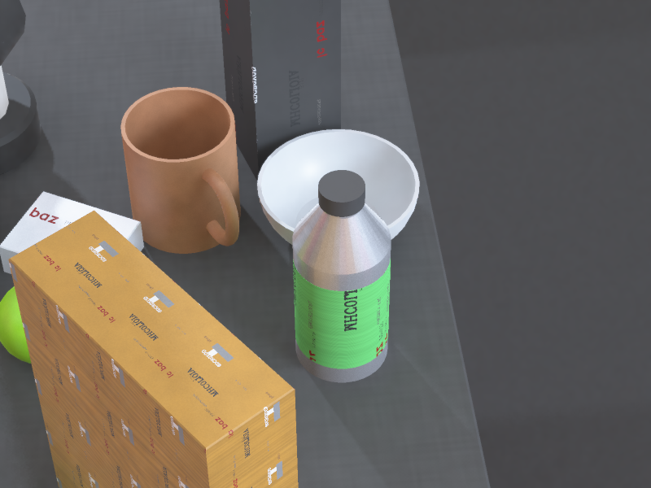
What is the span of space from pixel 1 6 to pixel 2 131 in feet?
0.325

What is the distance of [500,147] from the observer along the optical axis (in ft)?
7.169

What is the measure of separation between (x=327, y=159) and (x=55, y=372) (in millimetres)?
368

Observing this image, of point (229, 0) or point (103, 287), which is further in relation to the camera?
point (229, 0)

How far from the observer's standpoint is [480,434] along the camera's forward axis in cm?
183.7

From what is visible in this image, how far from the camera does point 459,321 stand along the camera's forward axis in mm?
1960

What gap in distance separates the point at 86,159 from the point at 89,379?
412 millimetres

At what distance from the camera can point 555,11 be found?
2.400m

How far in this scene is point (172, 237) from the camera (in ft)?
3.805

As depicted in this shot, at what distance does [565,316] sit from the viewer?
196.4 cm

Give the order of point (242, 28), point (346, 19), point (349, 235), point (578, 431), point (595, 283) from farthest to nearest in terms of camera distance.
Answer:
point (595, 283) > point (578, 431) > point (346, 19) > point (242, 28) > point (349, 235)

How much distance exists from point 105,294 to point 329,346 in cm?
24.5

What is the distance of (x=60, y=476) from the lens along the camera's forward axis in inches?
39.62

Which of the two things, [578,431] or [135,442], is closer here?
[135,442]

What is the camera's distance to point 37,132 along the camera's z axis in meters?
1.248

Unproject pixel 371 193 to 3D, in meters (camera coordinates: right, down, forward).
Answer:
(0.035, -0.039, 1.202)

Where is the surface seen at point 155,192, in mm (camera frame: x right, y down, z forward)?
(-123, -37, 1130)
